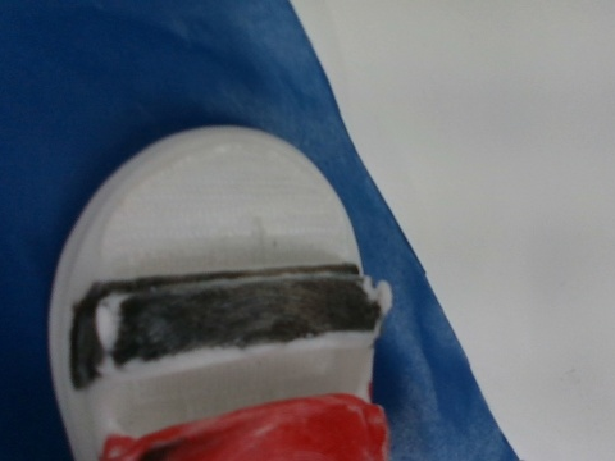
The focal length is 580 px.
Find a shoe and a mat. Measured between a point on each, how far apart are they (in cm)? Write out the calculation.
Shoe: at (213, 219), depth ≈ 10.5 cm
Mat: at (33, 115), depth ≈ 10.4 cm
Gap in the image plane ≈ 3.7 cm
Depth gap = 10.5 - 10.4 = 0.1 cm
Total distance = √(gap in the image plane² + depth gap²) = √(3.7² + 0.1²) = 3.7 cm
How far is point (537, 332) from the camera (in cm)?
15.5
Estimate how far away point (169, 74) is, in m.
0.114
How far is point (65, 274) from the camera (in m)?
0.104
